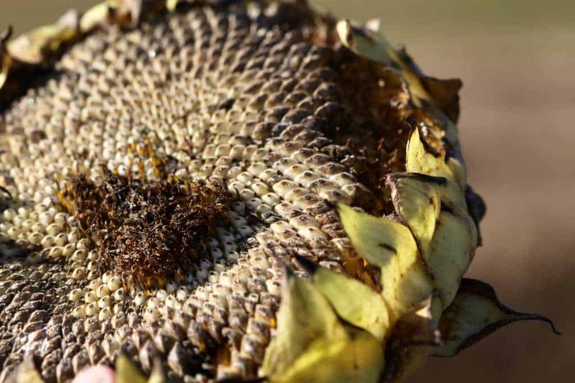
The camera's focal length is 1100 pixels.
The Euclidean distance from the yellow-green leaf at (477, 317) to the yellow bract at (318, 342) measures 6.3 centimetres.
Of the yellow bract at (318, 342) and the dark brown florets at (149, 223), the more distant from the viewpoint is the dark brown florets.
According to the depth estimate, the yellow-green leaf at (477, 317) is 33.3 centimetres from the camera.
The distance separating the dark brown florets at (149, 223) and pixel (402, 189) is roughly 8.2 centimetres.
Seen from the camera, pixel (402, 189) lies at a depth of 32.0 centimetres.
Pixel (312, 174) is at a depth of 34.7 centimetres.
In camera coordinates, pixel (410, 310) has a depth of 30.7 centimetres.
